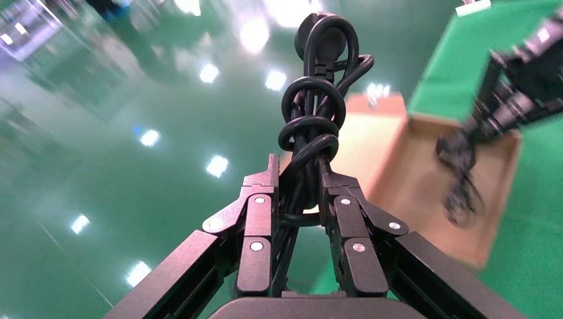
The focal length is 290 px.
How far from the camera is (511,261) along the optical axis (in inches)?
16.40

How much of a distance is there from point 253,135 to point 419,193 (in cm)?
39.7

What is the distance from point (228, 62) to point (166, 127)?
0.946 feet

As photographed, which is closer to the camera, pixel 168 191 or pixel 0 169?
pixel 168 191

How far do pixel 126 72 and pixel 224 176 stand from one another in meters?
0.76

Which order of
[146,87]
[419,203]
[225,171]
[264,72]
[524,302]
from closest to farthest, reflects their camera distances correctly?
[524,302], [419,203], [225,171], [264,72], [146,87]

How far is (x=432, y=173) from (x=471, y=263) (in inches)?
6.19

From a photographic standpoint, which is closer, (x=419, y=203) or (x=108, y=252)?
(x=419, y=203)

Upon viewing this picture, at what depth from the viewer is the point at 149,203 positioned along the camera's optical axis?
2.394ft

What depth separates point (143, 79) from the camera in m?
1.05

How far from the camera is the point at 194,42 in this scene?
3.505 ft

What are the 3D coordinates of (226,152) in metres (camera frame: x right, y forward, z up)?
(-0.140, 0.723, 0.026)

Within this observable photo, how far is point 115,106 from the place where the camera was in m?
1.03

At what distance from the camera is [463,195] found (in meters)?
0.47

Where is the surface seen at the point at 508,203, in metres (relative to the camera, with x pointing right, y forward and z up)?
(0.360, 0.454, -0.064)

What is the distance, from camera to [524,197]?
45.0 centimetres

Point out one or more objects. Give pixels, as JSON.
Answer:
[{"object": "coiled power cord", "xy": [315, 100]}]

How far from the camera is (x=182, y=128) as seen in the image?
0.83m
